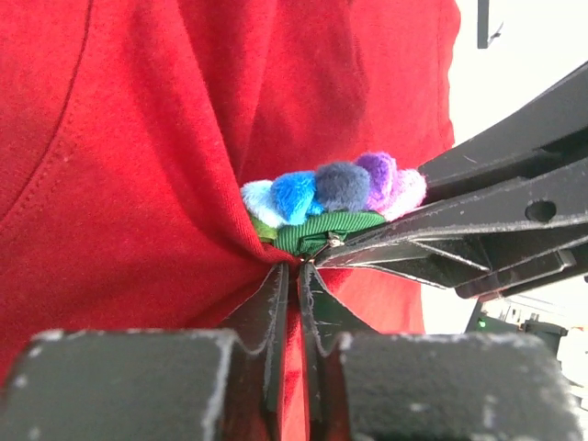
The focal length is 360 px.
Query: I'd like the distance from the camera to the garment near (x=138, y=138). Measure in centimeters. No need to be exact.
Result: That's 10 cm.
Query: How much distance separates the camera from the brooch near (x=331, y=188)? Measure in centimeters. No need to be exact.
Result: 11 cm from the camera.
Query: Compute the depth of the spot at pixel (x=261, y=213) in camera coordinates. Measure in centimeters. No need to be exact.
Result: About 12 cm from the camera.
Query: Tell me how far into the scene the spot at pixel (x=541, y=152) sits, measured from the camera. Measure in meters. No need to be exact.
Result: About 0.13 m from the camera.
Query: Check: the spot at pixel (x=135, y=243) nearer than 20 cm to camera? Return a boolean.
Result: True
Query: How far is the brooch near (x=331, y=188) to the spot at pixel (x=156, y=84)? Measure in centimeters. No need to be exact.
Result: Just about 6 cm.
